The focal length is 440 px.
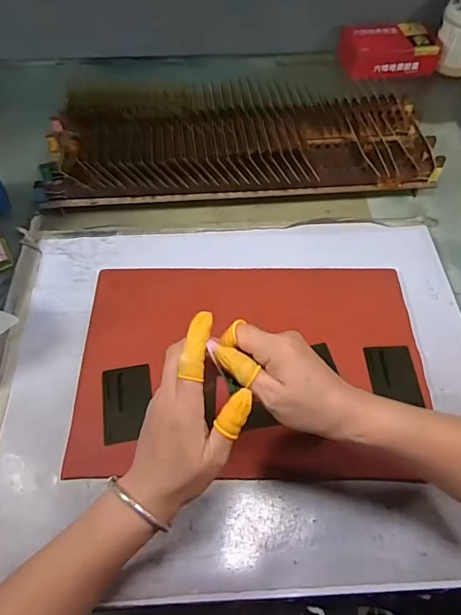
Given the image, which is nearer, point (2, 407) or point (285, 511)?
point (285, 511)

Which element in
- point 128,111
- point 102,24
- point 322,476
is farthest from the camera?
point 102,24

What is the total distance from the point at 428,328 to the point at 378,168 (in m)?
0.248

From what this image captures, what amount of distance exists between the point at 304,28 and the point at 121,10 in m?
0.524

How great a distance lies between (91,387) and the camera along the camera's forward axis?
1.594 ft

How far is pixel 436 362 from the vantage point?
50.5cm

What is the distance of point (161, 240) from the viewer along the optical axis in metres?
0.614

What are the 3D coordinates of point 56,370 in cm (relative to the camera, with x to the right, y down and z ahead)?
(-19.9, 7.2, 49.9)

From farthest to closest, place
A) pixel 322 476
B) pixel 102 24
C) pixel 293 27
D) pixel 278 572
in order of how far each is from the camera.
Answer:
pixel 293 27 → pixel 102 24 → pixel 322 476 → pixel 278 572

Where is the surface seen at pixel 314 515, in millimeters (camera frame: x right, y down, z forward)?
(80, 199, 418)

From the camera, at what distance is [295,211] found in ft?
2.122

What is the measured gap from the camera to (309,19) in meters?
1.269

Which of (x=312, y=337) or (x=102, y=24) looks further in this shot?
(x=102, y=24)

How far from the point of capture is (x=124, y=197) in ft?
2.021

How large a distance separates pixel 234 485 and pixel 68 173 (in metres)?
0.445

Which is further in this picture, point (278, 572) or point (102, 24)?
point (102, 24)

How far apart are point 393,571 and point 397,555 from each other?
0.014 metres

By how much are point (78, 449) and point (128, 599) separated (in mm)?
146

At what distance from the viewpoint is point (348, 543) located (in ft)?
1.328

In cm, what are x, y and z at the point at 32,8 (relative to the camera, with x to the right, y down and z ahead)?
(-44.1, -66.5, 96.9)

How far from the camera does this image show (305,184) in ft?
1.993

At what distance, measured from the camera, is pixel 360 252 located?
60.0 cm

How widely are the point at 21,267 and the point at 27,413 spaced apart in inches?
8.23
